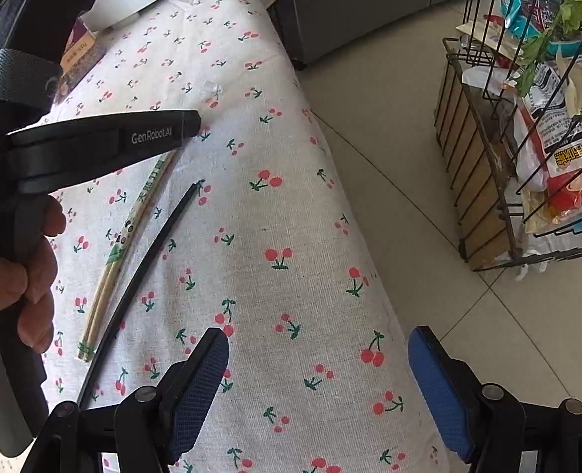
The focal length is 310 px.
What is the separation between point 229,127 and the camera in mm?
189

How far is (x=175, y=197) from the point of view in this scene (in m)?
0.183

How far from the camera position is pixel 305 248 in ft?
0.508

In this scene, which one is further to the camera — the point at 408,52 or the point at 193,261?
the point at 408,52

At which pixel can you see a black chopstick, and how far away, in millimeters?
(143,270), 170 millimeters

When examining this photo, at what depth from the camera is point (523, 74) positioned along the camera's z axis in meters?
0.109

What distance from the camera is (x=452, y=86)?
1.068 ft

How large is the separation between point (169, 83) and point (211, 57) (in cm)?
4.1

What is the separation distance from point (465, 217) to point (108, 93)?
0.453m

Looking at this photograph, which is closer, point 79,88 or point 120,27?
point 79,88

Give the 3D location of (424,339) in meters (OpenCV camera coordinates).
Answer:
(0.045, 0.035, 0.094)

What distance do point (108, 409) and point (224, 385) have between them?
78mm

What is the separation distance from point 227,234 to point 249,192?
26 millimetres

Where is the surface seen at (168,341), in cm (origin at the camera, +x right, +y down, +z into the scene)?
(-6.9, 5.7, 15.5)

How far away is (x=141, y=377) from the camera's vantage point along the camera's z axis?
0.492 ft

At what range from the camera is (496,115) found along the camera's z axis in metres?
0.250

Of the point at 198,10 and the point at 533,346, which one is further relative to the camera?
the point at 533,346

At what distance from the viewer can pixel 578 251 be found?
0.211 metres
